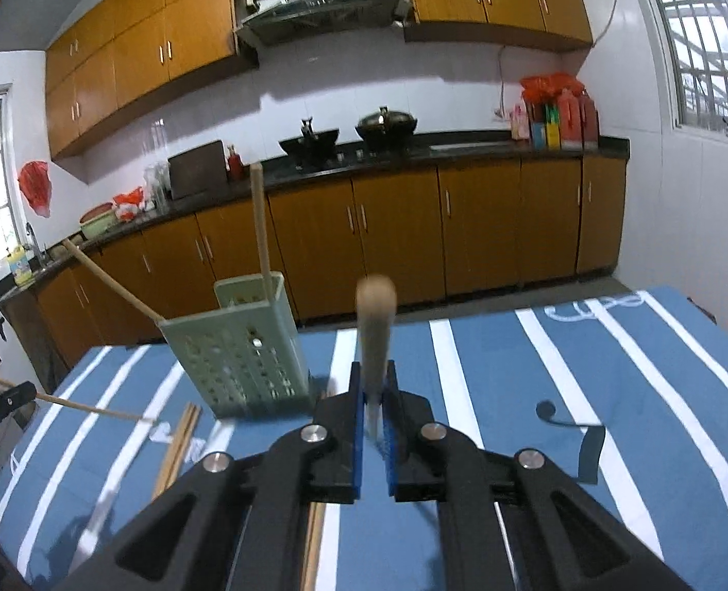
Let me check the distance from the point at (x=243, y=110) to the point at (x=260, y=50).
1: 0.7 meters
2: 0.4 meters
=> 2: 0.4 meters
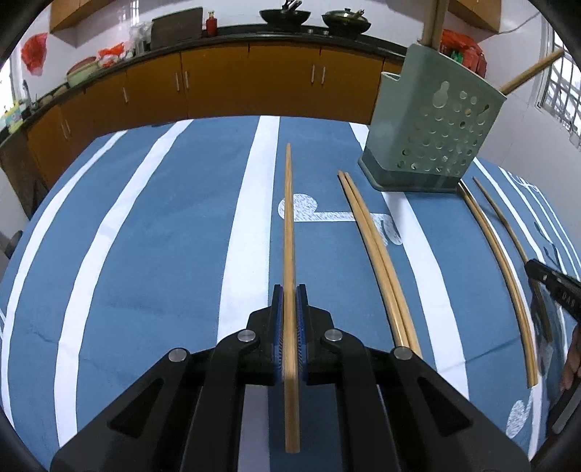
Let me check the distance from the point at (x=465, y=344) to the point at (x=182, y=131). Round it.
=> 0.4 meters
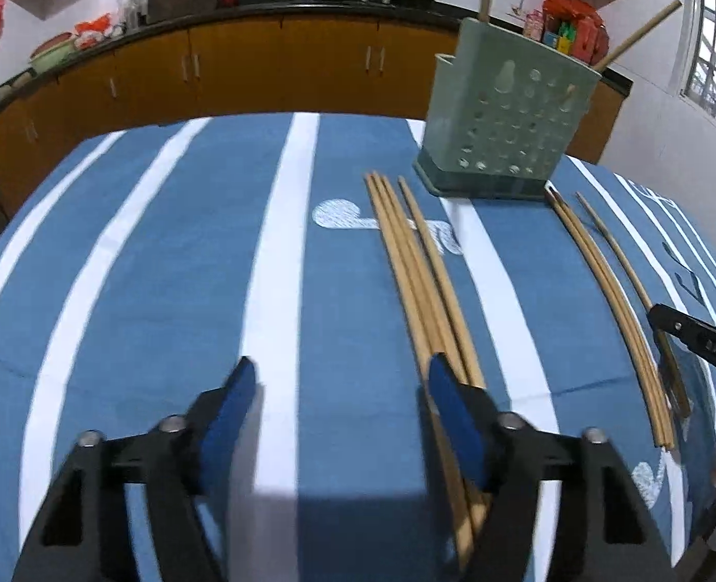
Let me check the distance from the point at (x=138, y=401) to the point at (x=355, y=401). Round it.
=> 0.1 meters
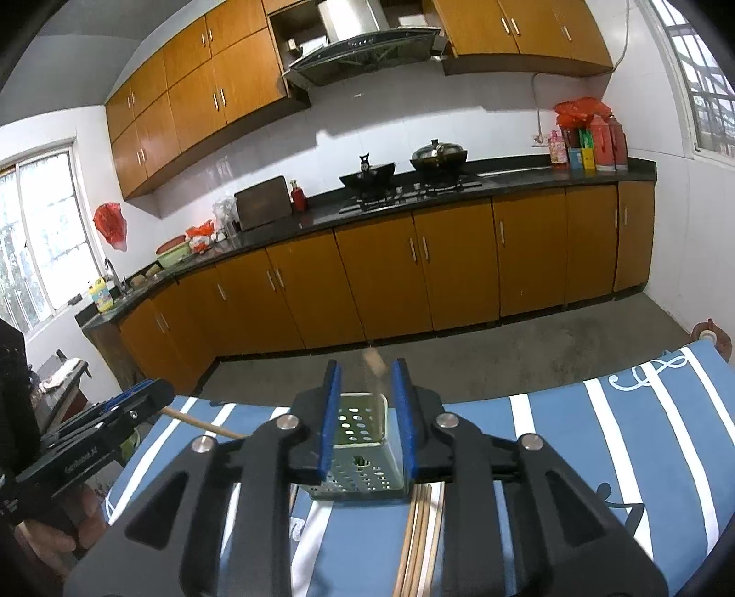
Let me check the distance from the point at (x=155, y=462) to the point at (x=522, y=118).
1: 3.4 meters
2: 2.3 meters
=> 2: 2.3 meters
